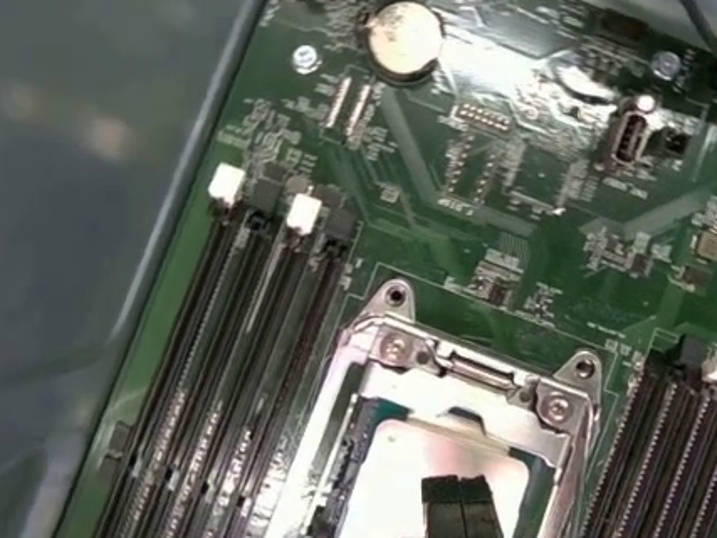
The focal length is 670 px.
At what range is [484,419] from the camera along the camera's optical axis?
6.92 inches

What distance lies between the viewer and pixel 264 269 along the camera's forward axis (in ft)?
0.59

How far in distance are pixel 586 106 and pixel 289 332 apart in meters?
0.10

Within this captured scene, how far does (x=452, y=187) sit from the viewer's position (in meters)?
0.18

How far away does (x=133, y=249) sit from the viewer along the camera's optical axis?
0.560 ft

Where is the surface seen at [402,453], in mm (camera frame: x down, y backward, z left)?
(48, -176, -12)

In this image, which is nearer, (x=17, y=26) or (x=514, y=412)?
(x=17, y=26)

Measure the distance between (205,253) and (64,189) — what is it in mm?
57

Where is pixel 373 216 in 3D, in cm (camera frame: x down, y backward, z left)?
(-1.5, -18.3, -0.4)

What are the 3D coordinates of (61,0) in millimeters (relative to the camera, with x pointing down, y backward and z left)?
(-41, -104, 45)

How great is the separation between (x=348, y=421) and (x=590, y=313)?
7.2cm

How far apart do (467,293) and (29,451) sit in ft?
0.37

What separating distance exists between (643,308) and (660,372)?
0.02 meters

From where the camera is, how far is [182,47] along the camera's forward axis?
0.15 meters

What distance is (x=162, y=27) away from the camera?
140mm

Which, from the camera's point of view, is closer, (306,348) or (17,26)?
(17,26)

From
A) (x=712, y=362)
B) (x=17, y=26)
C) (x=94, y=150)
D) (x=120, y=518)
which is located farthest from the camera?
(x=120, y=518)

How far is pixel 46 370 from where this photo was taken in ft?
0.49

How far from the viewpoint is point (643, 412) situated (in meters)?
0.18

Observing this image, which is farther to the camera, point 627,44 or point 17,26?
point 627,44

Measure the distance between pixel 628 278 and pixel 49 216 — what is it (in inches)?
5.60

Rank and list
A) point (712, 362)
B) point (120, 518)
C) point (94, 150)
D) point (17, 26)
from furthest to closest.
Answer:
point (120, 518), point (712, 362), point (94, 150), point (17, 26)

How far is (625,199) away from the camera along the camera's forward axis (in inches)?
7.06
